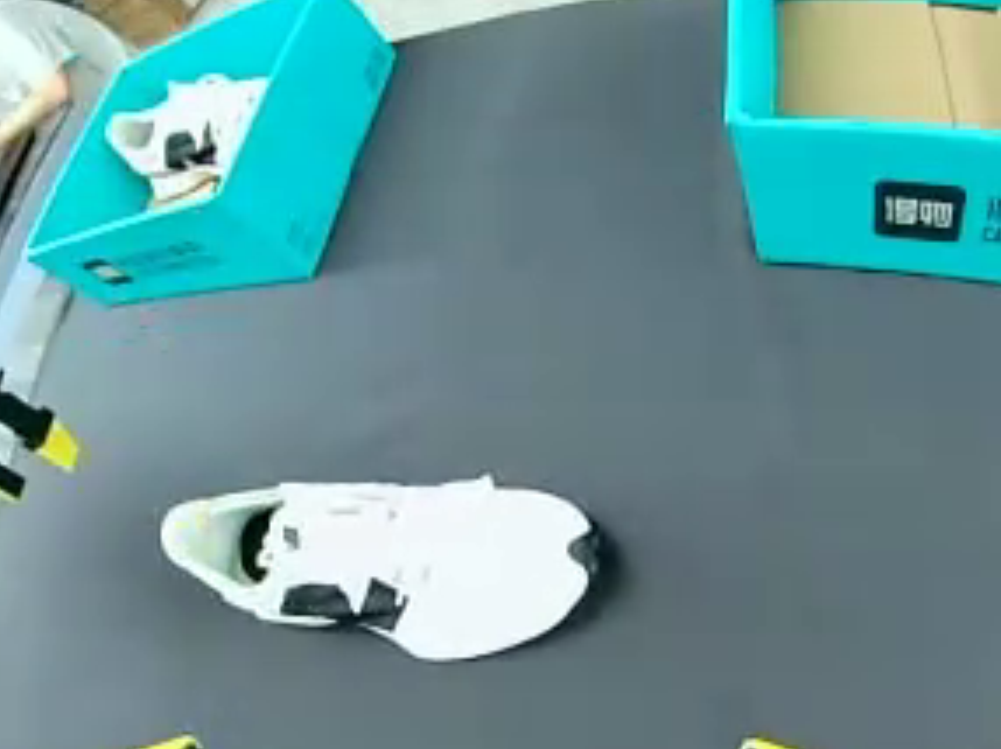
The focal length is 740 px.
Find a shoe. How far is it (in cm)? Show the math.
Position in the image: (393, 565)
Edge pixels: (376, 484), (381, 638)
Span in the image = √((381 - 376)² + (638 - 484)²) = 154 px
Actual span ≈ 10.1 cm
Distance from the camera = focal length · actual span / span in the image = 740 · 10.1 / 154 = 48.5 cm
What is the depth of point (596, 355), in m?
0.504
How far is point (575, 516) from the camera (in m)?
0.429
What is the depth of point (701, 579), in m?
0.430
